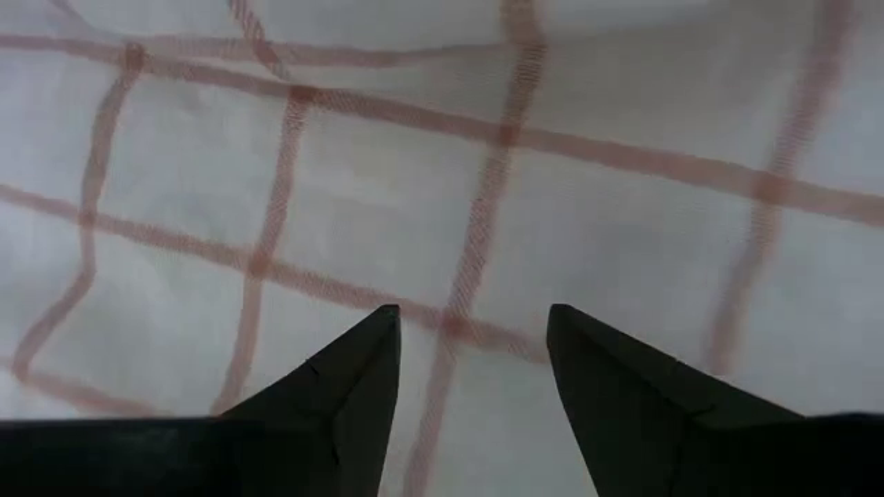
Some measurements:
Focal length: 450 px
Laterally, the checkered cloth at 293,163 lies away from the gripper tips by 2.2 inches left.
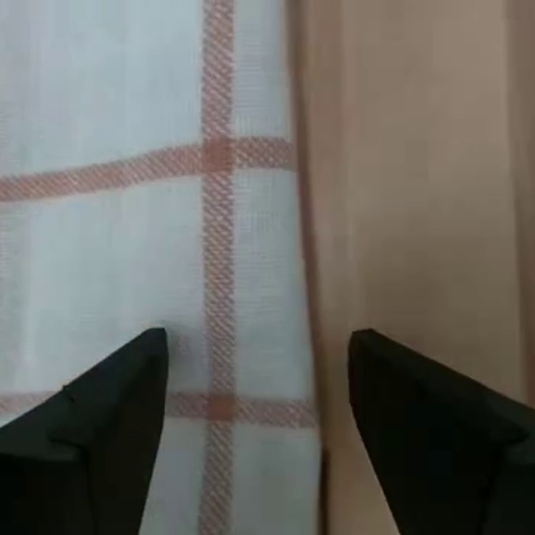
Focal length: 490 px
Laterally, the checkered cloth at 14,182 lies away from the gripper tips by 2.5 inches left.
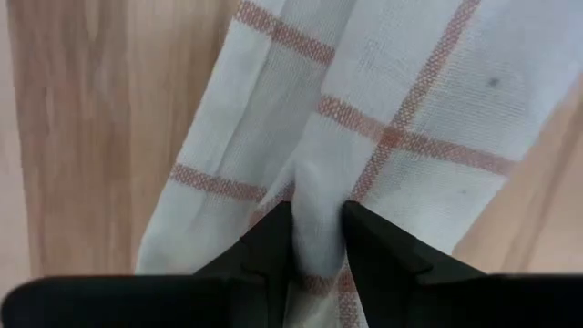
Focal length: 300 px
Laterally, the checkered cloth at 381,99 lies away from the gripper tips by 0.8 inches right.
